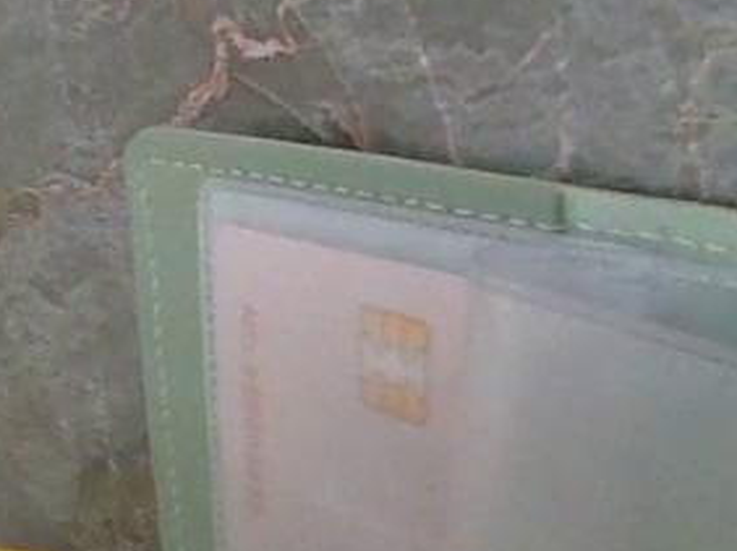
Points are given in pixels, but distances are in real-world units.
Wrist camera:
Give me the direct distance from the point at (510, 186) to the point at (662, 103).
1.5cm
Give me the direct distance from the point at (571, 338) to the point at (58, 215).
9.8cm
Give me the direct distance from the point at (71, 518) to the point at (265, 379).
8.1cm
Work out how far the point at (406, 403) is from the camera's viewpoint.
10.4cm
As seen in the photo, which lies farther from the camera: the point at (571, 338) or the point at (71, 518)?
the point at (71, 518)
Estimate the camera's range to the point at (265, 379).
11.8cm
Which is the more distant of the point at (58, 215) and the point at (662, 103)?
the point at (58, 215)
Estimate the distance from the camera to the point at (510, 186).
9.5cm
